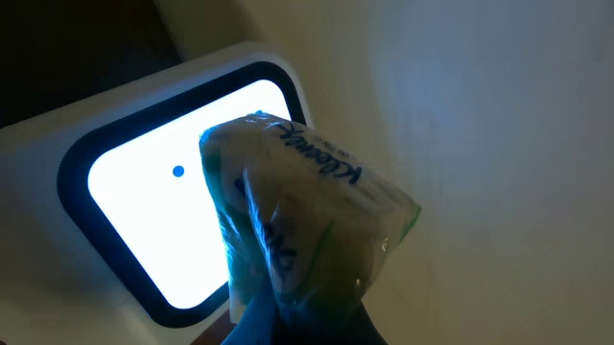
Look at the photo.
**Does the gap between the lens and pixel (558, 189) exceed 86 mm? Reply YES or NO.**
YES

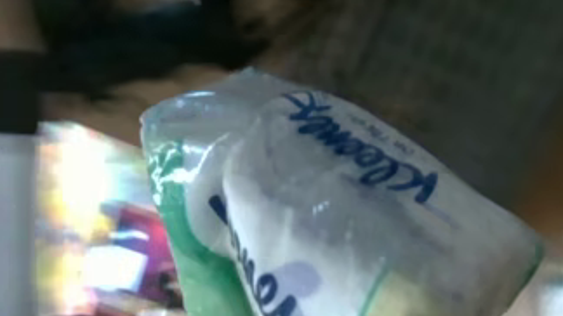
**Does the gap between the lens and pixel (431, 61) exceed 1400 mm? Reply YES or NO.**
NO

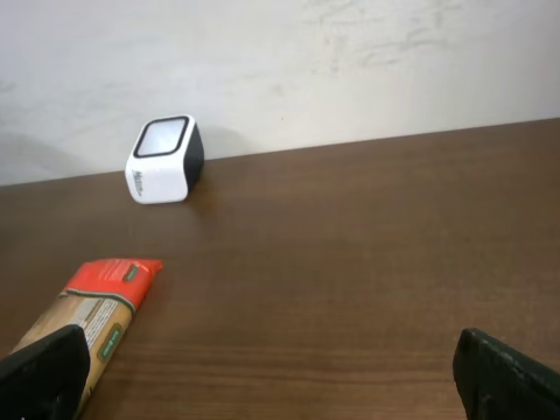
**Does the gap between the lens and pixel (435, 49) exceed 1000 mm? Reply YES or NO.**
NO

